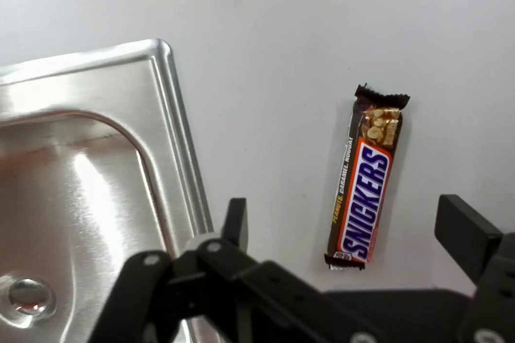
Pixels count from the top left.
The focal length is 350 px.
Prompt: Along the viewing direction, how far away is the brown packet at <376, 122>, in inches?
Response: Around 8.6 in.

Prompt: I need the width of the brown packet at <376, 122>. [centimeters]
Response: About 3.0 cm.

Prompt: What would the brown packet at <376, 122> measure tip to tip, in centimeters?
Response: I'd guess 11.9 cm.

